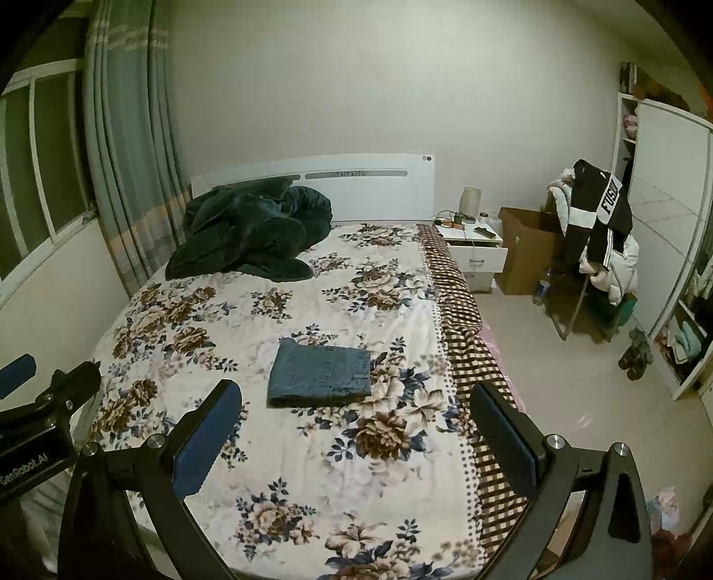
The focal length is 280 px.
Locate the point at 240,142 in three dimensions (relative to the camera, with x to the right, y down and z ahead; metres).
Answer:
(-1.037, -1.451, 2.035)

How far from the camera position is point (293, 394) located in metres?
0.861

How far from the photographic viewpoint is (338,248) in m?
1.867

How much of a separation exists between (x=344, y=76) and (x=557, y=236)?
222.9 cm

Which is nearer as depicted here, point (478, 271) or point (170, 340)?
point (170, 340)

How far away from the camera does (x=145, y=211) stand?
5.552 feet

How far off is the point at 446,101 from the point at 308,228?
5.320 ft

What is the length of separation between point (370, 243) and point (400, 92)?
136.0 cm

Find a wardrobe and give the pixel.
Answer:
[669, 250]

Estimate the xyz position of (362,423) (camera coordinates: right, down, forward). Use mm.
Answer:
(28, 394, 825)

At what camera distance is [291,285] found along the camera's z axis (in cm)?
150.6

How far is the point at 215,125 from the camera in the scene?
191.0 centimetres

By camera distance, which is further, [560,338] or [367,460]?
[560,338]

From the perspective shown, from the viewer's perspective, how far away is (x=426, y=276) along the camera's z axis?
5.028ft

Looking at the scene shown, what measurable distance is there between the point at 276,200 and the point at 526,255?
81.64 inches

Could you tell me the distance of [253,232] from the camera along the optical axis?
152.2 cm

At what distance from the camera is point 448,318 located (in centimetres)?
122.9

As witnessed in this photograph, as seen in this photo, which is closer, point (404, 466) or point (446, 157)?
point (404, 466)
